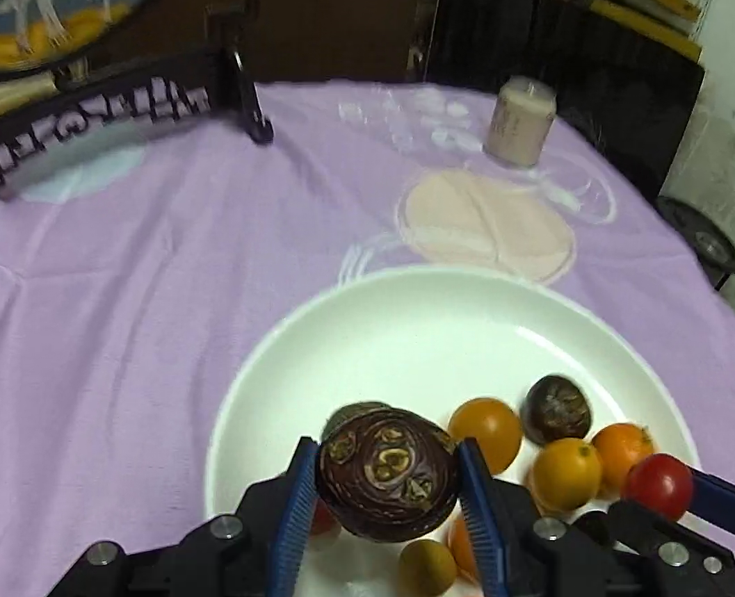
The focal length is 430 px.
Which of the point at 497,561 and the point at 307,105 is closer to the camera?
the point at 497,561

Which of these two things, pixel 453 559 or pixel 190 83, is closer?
pixel 453 559

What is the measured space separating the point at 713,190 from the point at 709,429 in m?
1.42

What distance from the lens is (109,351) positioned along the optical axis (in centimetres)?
21.7

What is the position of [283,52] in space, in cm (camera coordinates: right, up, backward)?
(-21.3, 61.8, -92.9)

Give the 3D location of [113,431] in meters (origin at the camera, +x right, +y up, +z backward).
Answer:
(-0.133, -0.065, -0.186)

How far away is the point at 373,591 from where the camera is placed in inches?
5.96

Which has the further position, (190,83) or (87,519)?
(190,83)

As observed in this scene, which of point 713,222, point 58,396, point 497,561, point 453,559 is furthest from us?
point 713,222

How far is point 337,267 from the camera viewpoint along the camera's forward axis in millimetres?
291

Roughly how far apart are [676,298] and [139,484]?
42.7 cm

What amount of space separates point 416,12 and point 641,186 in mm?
982

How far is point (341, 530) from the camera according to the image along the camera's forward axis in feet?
0.56

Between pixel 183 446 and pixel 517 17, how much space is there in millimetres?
1138

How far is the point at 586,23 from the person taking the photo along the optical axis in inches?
34.38

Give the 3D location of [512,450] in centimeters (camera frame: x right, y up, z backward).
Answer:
(6.7, -6.9, -18.0)

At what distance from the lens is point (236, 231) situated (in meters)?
0.31

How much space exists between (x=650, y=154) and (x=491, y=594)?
1579 millimetres

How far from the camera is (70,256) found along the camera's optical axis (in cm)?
27.4

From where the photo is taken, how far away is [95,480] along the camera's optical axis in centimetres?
16.6

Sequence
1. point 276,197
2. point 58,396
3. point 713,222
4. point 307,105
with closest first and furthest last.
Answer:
point 58,396, point 276,197, point 307,105, point 713,222

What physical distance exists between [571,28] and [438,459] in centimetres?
121.7

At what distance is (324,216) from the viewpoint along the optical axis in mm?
331
